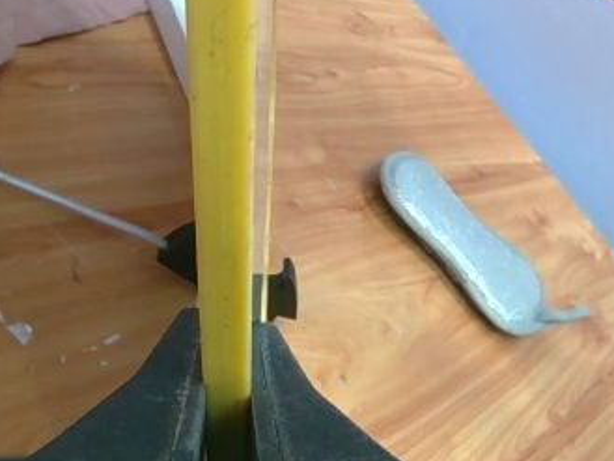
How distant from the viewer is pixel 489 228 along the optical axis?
0.588 m

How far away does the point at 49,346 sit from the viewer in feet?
1.016

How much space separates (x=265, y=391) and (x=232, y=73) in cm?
4.3

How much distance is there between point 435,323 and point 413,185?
0.335 feet

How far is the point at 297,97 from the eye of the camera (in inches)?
22.31

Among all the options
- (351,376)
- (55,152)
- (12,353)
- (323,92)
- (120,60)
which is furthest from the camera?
(323,92)

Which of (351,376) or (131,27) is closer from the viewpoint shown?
(351,376)

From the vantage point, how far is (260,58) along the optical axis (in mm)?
563

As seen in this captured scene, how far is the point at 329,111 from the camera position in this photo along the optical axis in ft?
1.922

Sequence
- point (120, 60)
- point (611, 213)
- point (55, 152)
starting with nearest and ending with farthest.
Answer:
point (55, 152)
point (120, 60)
point (611, 213)

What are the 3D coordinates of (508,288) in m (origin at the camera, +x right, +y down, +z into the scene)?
(0.133, 0.039, 0.555)

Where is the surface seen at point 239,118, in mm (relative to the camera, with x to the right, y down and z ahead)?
(-7, -11, 82)

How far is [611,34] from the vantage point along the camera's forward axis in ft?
2.706

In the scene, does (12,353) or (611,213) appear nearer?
(12,353)

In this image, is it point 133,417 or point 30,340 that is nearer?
point 133,417

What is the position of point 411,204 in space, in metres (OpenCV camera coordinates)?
(0.067, -0.017, 0.542)

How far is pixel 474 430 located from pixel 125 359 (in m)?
0.222

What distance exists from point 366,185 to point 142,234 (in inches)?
8.30

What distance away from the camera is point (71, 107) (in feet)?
1.328

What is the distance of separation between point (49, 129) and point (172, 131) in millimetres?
82

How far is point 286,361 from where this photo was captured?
11.6 cm

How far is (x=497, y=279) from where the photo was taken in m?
0.552
